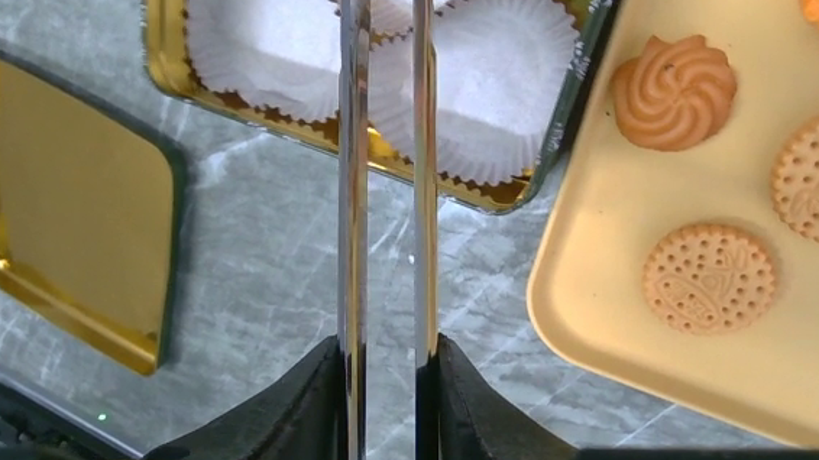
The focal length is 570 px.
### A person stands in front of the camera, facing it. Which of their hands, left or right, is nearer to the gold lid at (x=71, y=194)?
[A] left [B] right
B

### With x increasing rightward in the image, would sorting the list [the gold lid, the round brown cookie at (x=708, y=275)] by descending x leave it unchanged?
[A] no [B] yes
A

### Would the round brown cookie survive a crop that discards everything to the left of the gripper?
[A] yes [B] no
A

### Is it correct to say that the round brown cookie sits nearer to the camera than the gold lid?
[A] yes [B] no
A

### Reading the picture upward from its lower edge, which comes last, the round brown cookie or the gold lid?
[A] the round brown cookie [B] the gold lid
B

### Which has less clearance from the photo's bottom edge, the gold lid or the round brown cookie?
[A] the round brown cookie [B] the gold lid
A

